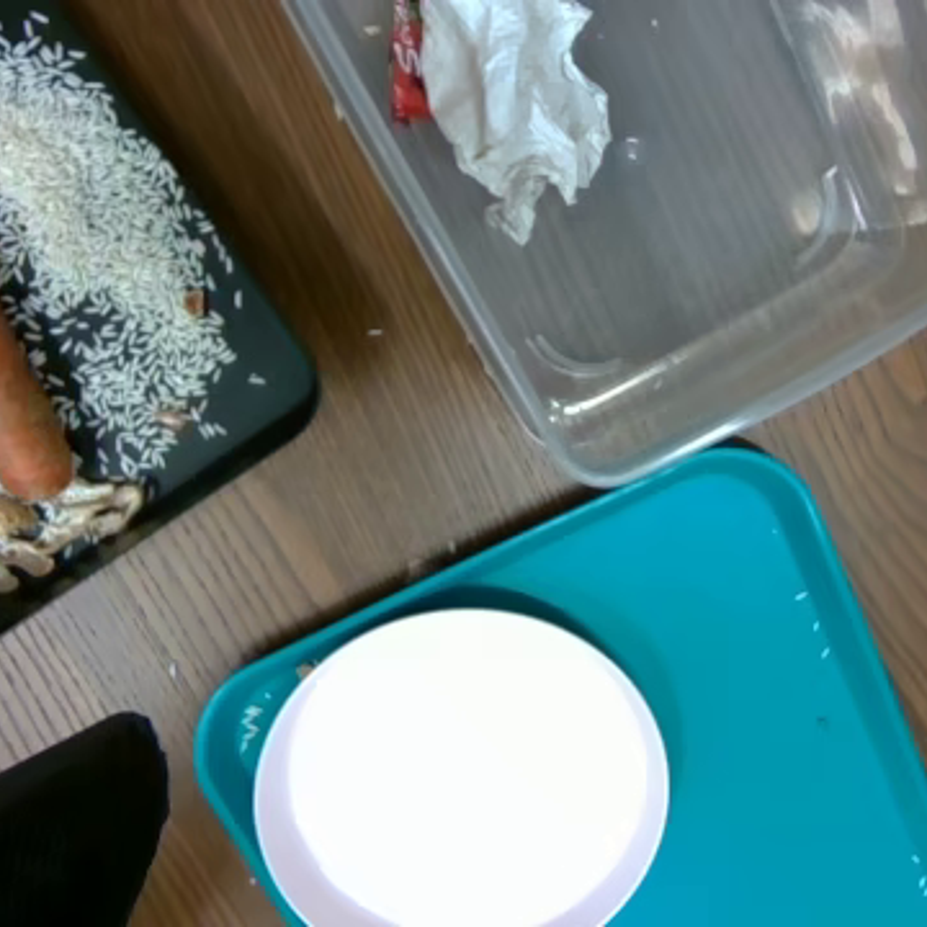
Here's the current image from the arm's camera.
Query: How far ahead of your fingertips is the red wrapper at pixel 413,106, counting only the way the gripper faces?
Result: 27.6cm
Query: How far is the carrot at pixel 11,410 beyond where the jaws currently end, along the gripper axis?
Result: 21.8cm
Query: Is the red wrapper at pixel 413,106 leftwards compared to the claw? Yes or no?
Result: yes
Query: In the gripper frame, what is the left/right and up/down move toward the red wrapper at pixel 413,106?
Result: left 5.9cm, up 5.5cm
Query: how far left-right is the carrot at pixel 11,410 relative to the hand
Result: left 20.9cm
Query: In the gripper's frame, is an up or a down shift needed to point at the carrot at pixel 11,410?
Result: down
